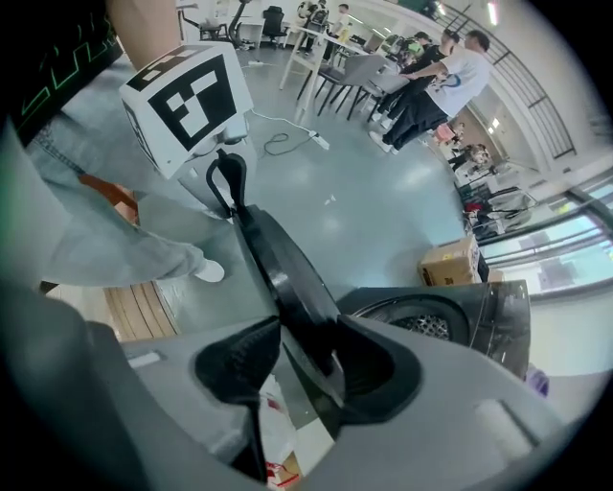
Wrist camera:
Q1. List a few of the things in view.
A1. People, chairs, a cardboard box, a power strip

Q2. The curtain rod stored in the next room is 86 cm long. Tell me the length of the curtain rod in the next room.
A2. The curtain rod is 86 cm long.

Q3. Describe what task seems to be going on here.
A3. A gripper seems to be holding or moving a dark object beside an open, dark appliance with a round opening.

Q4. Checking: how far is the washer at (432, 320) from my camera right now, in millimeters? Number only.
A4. 355

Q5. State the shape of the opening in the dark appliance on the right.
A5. The opening is round.

